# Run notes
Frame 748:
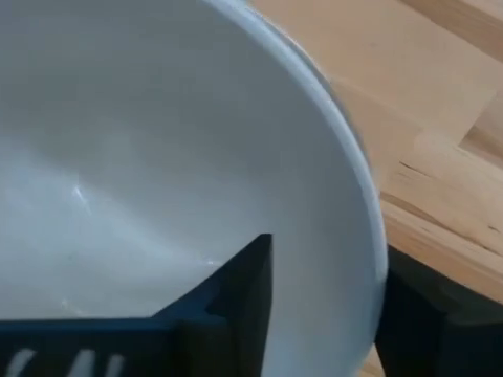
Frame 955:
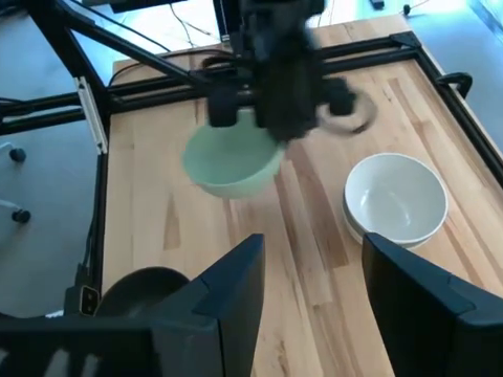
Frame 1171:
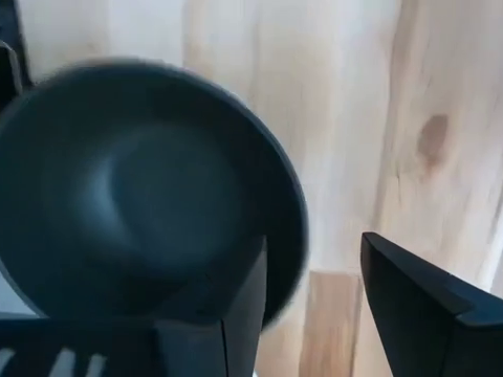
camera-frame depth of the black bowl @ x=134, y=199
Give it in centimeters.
In camera coordinates, the black bowl @ x=134, y=199 has a depth of 22.2 cm.

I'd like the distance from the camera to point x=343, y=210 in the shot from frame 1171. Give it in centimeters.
The depth of point x=343, y=210 in the shot from frame 1171 is 23.7 cm.

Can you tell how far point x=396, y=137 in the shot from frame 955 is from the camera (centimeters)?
The distance between the lens and point x=396, y=137 in the shot from frame 955 is 68.7 cm.

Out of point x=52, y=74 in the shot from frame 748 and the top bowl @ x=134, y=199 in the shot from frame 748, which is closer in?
The nearer to the camera, of point x=52, y=74 in the shot from frame 748 and the top bowl @ x=134, y=199 in the shot from frame 748, is point x=52, y=74 in the shot from frame 748.

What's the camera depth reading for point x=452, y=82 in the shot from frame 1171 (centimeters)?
Looking through the camera, point x=452, y=82 in the shot from frame 1171 is about 20.0 cm away.

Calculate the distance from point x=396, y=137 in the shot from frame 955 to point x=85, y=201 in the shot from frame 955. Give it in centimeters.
The real-world distance between point x=396, y=137 in the shot from frame 955 and point x=85, y=201 in the shot from frame 955 is approximately 163.4 cm.

